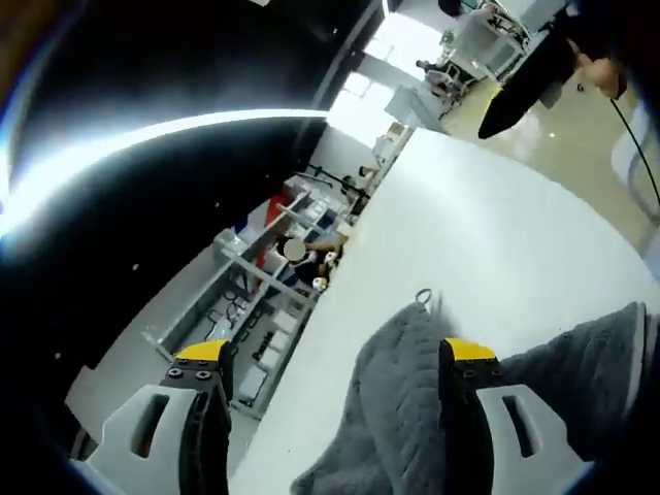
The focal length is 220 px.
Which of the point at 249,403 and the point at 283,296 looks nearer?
the point at 249,403

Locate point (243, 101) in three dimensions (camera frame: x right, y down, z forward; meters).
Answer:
(-1.293, -2.094, 2.432)

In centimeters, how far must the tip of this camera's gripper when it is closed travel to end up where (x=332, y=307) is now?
74.6

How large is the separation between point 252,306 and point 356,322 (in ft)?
6.65

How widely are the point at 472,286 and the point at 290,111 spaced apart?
3.78 metres

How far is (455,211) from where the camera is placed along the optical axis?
12.82 inches

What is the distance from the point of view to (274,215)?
181.84 inches

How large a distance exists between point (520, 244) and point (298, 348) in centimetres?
109.3

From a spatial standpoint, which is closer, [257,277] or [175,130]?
[175,130]

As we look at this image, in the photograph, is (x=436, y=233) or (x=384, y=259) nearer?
(x=436, y=233)

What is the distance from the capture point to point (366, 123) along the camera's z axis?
199.44 inches

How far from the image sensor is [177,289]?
2.48m

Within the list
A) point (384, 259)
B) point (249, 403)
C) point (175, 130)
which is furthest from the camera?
point (249, 403)

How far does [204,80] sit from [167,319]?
289.9cm

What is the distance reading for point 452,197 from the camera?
363mm

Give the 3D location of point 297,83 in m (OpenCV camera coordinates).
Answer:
(-0.697, -3.137, 3.269)

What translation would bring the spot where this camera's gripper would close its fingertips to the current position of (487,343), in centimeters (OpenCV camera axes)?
(13.3, 3.1, 1.5)

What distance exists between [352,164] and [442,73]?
353.3cm

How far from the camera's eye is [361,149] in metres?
5.49

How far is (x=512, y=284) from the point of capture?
0.479 feet

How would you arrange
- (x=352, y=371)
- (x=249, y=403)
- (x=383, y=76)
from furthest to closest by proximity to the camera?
(x=383, y=76) > (x=249, y=403) > (x=352, y=371)

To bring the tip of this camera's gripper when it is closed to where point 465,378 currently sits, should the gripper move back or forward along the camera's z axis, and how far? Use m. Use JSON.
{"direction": "back", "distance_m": 0.060}

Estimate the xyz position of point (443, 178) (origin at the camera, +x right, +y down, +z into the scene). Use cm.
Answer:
(25.8, -16.1, 45.0)

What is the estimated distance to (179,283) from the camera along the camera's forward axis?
100.92 inches

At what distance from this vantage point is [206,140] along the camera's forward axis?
2217mm

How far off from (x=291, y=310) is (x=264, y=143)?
9.661 feet

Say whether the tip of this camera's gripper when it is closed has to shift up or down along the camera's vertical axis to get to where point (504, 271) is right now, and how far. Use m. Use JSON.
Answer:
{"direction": "up", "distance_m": 0.027}
